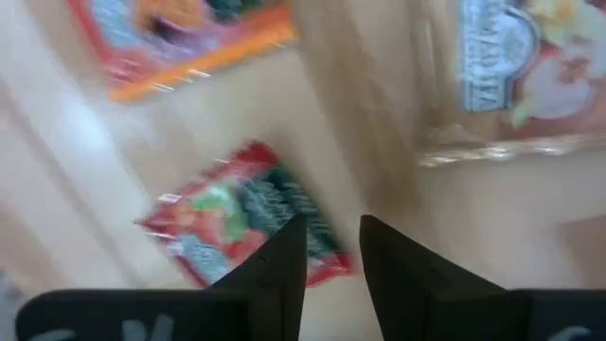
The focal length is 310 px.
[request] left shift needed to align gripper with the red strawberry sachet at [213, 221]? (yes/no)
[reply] Yes
